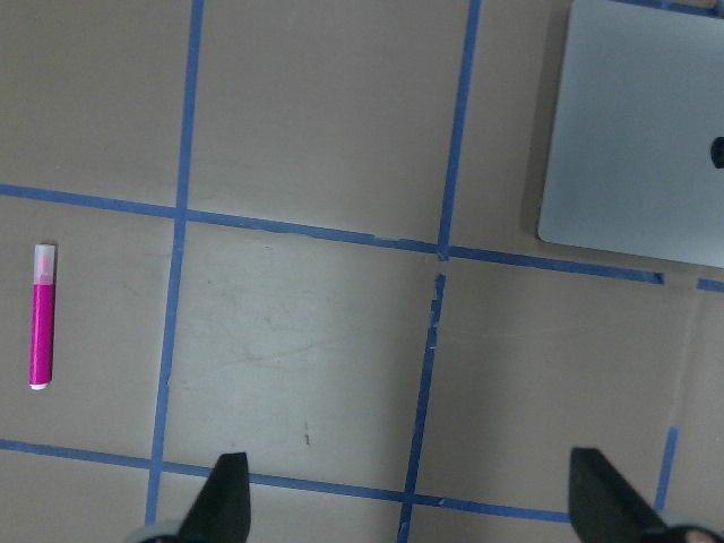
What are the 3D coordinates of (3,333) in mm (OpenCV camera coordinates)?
(-339, 56, 491)

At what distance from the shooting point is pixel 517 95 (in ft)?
1.546

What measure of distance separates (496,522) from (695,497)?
195 mm

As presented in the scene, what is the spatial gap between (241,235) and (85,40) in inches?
8.68

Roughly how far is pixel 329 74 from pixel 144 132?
17.5 centimetres

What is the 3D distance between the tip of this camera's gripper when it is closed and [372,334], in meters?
0.332

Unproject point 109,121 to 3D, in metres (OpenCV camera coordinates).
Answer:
(-0.231, -0.137, 0.472)

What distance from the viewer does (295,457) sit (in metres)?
0.503

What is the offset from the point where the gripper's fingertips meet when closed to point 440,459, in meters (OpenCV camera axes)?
(0.060, 0.121, 0.343)

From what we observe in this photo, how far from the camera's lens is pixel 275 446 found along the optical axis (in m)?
0.502

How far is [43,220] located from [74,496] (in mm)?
266

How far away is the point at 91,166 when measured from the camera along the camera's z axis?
47.6 cm

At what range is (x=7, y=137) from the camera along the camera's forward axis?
0.473 m

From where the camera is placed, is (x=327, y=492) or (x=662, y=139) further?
(x=327, y=492)

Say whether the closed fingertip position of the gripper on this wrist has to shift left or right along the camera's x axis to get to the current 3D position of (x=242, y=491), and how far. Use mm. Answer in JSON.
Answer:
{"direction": "left", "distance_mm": 45}

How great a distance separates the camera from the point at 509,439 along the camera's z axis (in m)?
0.502

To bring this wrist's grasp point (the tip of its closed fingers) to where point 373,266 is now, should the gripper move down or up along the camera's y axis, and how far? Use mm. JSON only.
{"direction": "up", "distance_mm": 64}

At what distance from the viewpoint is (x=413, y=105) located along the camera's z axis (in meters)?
0.472

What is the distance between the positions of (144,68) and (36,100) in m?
0.102

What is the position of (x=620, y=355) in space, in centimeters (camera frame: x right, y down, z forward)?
(24.0, 7.7, 49.3)

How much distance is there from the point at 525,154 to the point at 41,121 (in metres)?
0.439

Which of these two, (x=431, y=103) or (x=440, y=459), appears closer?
(x=431, y=103)

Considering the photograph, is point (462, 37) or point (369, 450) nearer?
point (462, 37)

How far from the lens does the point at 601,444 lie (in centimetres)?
50.1

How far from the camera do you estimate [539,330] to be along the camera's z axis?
1.613 feet
